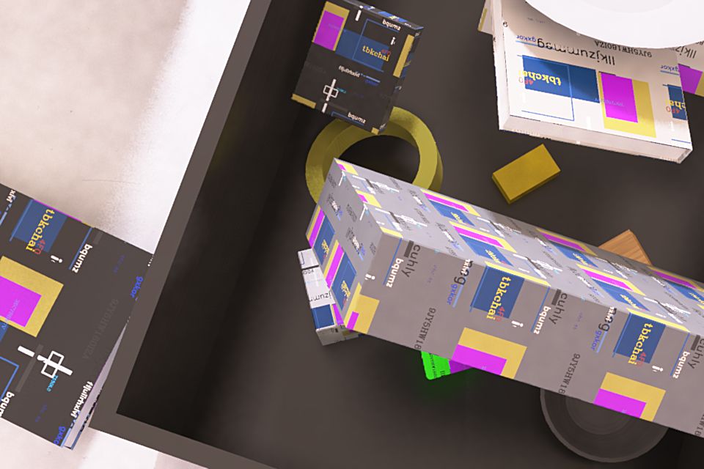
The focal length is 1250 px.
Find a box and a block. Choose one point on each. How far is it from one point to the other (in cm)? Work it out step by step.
Box: at (357, 64), depth ~ 92.5 cm
Block: at (526, 174), depth ~ 100.8 cm
Gap in the image plane ~ 15.7 cm
Depth gap = 100.8 - 92.5 = 8.3 cm
Straight-line distance = sqrt(gap in the image plane**2 + depth gap**2) = sqrt(15.7**2 + 8.3**2) = 17.8 cm
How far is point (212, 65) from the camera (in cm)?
106.1
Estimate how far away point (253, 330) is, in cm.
100.3
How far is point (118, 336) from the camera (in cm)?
97.9
